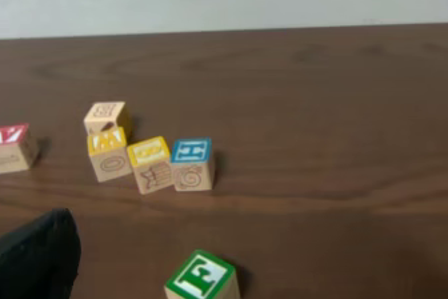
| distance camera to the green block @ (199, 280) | 242mm. |
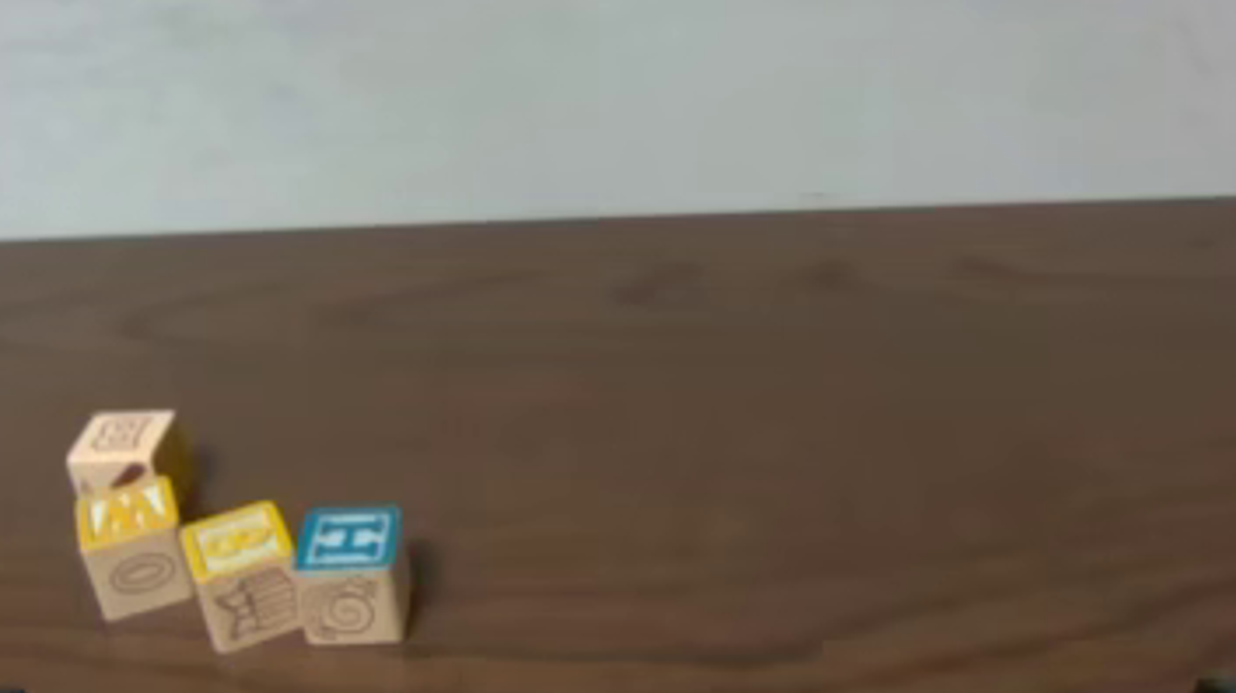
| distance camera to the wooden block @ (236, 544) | 341mm. |
